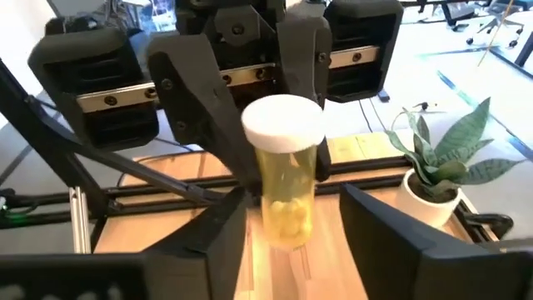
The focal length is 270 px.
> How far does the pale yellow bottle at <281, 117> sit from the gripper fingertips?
37 millimeters
